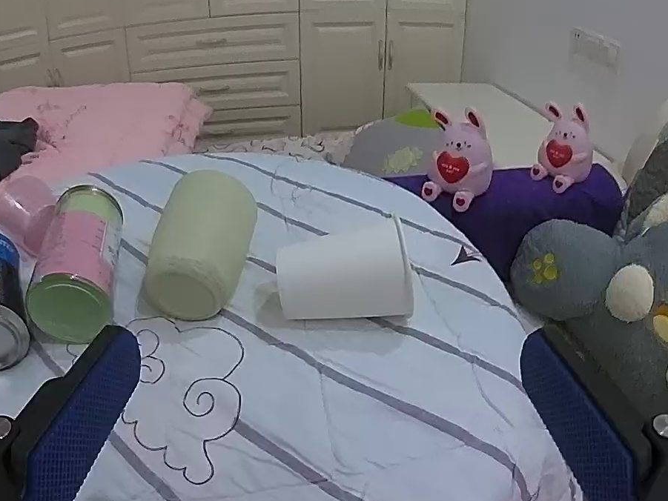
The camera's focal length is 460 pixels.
To tow the white paper cup near [345, 273] farther from the pale green cup near [201, 244], which way should the robot drag it, left or right?
right
Suppose someone mistakenly exchanged the positions of the white paper cup near [345, 273] and the pale green cup near [201, 244]. Would the white paper cup near [345, 273] end up on the right or left of the pale green cup near [201, 244] from this camera's view?
left
